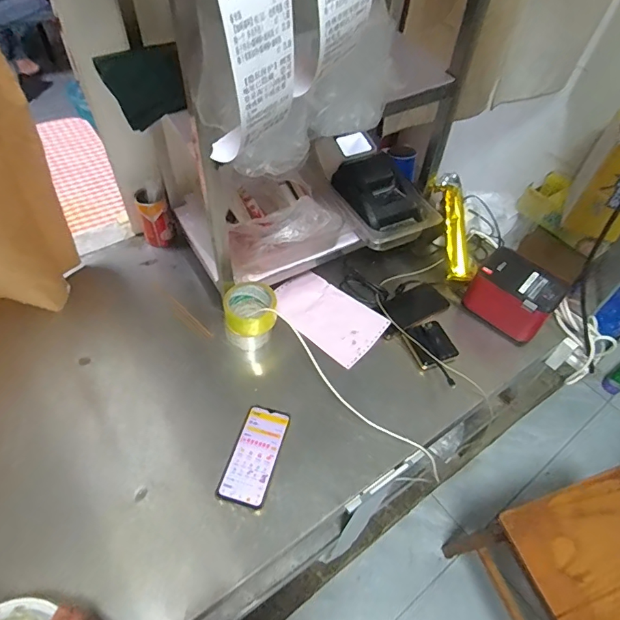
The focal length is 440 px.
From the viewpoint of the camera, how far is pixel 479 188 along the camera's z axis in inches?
81.86

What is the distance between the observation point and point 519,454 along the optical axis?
1.551 metres

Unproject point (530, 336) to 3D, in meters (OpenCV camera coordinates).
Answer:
(0.441, 0.052, 0.882)

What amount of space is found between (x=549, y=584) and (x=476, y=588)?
0.465m

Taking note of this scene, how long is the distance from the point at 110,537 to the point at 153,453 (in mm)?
130

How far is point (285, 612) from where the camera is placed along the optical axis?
4.004 ft

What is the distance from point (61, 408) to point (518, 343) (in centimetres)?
86.8

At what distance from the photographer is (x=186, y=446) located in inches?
28.88

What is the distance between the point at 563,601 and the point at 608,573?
0.171 m

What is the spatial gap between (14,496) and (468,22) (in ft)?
3.414

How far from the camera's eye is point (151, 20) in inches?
27.76

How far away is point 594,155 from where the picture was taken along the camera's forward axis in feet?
5.244

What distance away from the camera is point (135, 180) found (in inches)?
36.48

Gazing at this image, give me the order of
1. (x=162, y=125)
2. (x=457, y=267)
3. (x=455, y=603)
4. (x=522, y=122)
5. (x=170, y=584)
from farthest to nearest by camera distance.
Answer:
1. (x=522, y=122)
2. (x=455, y=603)
3. (x=457, y=267)
4. (x=162, y=125)
5. (x=170, y=584)

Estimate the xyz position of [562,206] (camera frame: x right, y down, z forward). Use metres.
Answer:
(0.927, -0.379, 1.620)

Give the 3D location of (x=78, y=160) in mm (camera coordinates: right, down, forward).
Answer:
(-673, -436, 1287)

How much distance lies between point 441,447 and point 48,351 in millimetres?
881

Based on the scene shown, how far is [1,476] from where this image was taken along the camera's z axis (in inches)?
27.38

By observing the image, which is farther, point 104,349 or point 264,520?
point 104,349

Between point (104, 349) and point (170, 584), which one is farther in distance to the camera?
point (104, 349)

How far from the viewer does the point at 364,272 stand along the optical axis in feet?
3.240

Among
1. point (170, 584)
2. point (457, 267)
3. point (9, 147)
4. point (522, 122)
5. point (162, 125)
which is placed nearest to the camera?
point (170, 584)

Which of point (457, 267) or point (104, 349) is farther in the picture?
point (457, 267)
